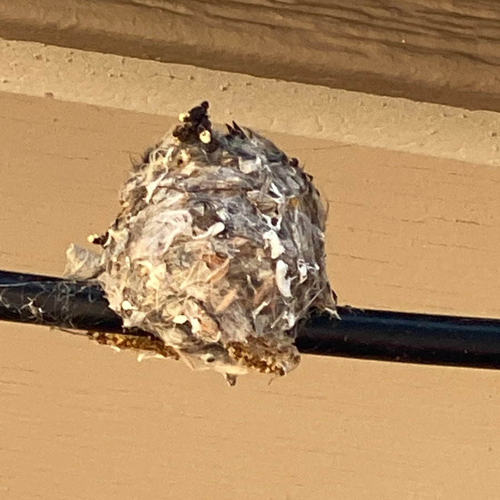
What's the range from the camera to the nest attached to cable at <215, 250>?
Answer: I'd estimate 276 millimetres.
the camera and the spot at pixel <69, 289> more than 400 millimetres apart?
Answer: No
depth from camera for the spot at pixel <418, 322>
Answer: 266 millimetres, roughly.
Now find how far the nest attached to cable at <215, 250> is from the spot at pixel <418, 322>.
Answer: It's about 39 millimetres.
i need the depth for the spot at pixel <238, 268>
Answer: Its depth is about 275 millimetres.
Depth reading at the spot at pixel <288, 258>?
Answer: I'd estimate 284 millimetres.
